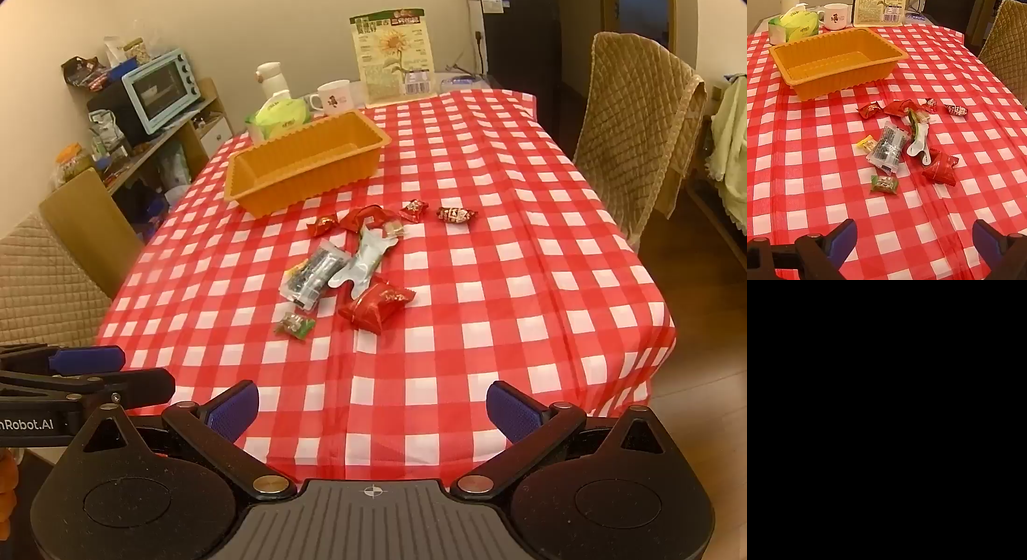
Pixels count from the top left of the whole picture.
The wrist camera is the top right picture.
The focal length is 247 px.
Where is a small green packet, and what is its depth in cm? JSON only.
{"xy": [883, 183], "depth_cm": 35.1}
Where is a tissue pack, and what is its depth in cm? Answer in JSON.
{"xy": [794, 25], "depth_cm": 57.2}
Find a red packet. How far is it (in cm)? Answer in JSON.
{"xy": [941, 167], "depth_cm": 36.7}
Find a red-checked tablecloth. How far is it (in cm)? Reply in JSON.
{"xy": [755, 169], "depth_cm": 33.4}
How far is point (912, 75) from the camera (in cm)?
58.8
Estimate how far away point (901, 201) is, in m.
0.352
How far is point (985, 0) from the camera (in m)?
2.497
